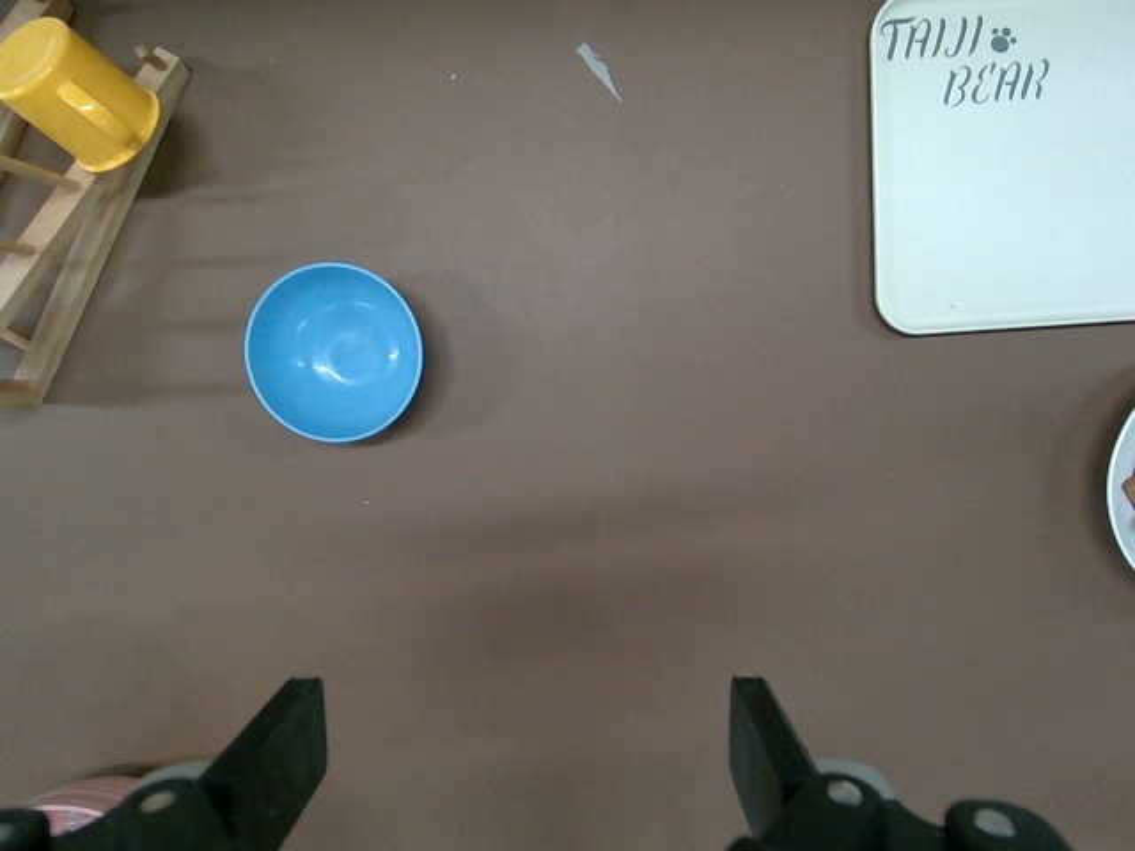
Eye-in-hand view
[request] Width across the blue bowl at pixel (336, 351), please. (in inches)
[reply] 5 inches
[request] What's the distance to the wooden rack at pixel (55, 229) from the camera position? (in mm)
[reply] 503 millimetres
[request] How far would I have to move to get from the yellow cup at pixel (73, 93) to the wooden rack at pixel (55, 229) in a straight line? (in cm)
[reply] 11 centimetres
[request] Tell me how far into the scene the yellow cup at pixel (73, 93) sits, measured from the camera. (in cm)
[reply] 45 centimetres
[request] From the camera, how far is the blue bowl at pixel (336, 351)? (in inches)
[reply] 22 inches
